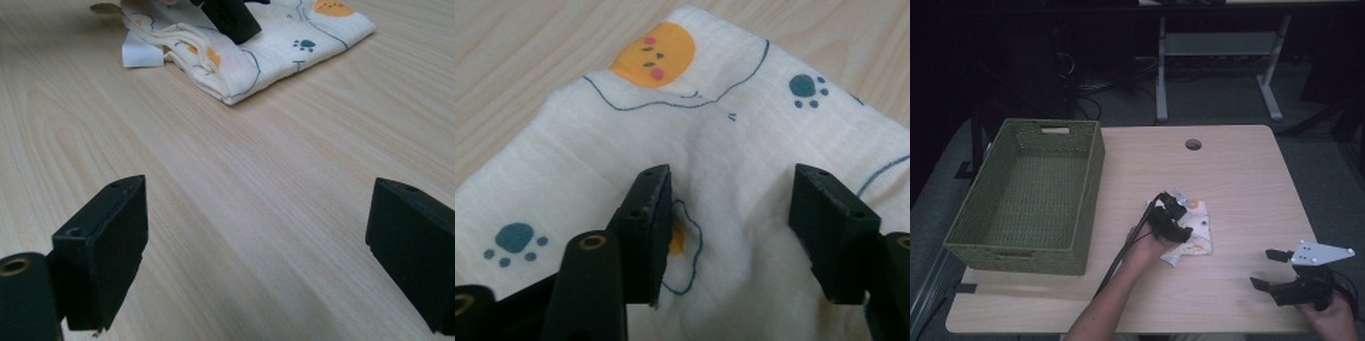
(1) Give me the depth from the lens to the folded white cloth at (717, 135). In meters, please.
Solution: about 0.106 metres
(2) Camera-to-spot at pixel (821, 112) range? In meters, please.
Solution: about 0.111 metres
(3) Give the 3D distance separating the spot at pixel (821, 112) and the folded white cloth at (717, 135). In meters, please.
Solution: about 0.041 metres
